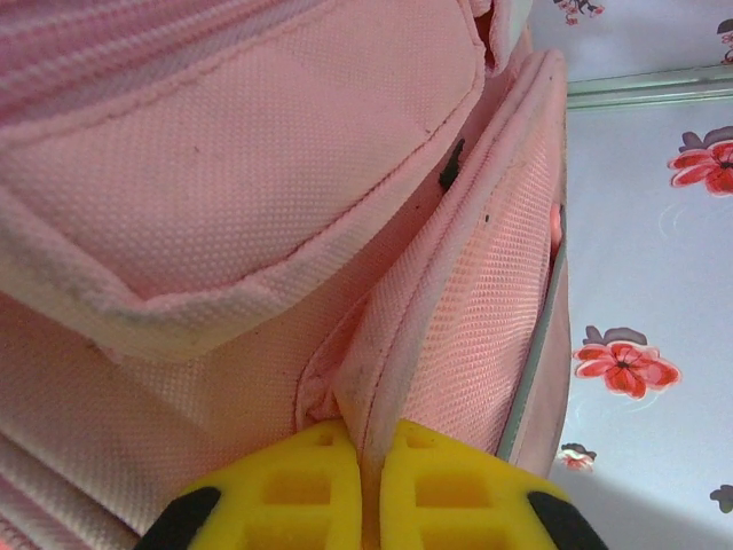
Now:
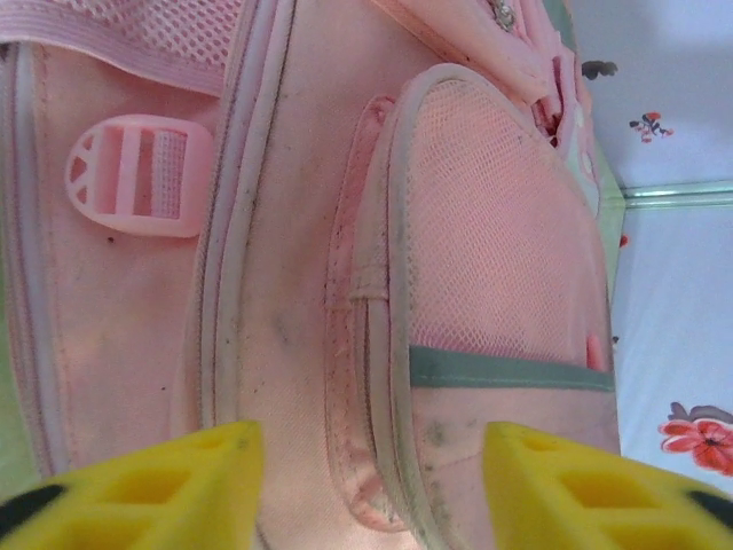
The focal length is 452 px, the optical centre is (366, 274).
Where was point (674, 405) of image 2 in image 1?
[588, 328]
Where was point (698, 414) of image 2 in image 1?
[612, 336]
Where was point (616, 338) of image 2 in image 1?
hidden
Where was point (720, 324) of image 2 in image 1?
[639, 240]
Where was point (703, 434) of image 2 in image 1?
[616, 357]
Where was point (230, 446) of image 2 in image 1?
on the gripper
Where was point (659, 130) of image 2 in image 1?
[587, 6]
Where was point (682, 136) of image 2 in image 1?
[611, 17]
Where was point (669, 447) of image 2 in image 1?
[582, 372]
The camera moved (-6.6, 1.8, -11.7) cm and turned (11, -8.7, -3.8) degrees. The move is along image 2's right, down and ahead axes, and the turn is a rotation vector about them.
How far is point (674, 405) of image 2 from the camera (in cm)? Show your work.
In image 1: (588, 328)
Lens distortion: small
With the camera's turn undone = (588, 328) rotated by (-11, 8.7, 3.8) degrees = (687, 449)
Disparity in y = 449 - 405 = 44 px
Pixels from centre = 449 - 274 = 175 px
Depth = (focal length · move down - pixels from centre · move ahead) / disparity = (452 · 1.8 - 175 · (-11.7)) / 44 = (813.6 - (-2047.5)) / 44 = 2861.1 / 44 = 65.0 cm
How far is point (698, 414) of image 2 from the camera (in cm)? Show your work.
In image 1: (612, 336)
Lens distortion: small
With the camera's turn undone = (612, 336) rotated by (-11, 8.7, 3.8) degrees = (718, 462)
Disparity in y = 462 - 414 = 48 px
Pixels from centre = 462 - 274 = 188 px
Depth = (focal length · move down - pixels from centre · move ahead) / disparity = (452 · 1.8 - 188 · (-11.7)) / 48 = (813.6 - (-2199.6)) / 48 = 3013.2 / 48 = 62.8 cm
